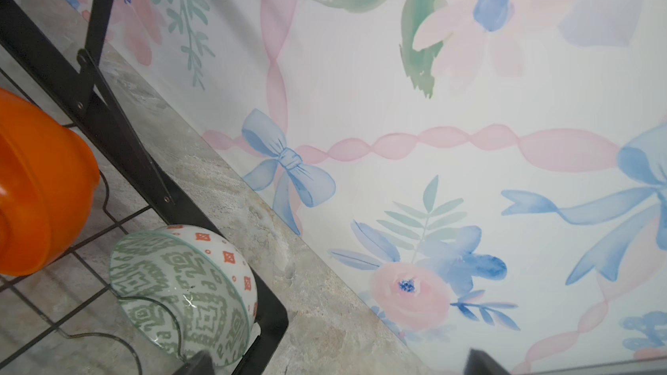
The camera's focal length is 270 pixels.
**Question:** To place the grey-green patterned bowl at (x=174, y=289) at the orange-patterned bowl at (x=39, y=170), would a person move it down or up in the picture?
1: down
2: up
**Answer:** 2

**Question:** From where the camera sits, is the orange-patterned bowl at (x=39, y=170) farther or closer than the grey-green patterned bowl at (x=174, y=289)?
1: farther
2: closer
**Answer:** 2

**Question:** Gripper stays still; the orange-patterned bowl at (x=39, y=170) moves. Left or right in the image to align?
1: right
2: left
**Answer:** 1

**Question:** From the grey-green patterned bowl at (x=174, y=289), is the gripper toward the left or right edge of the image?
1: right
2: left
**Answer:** 1

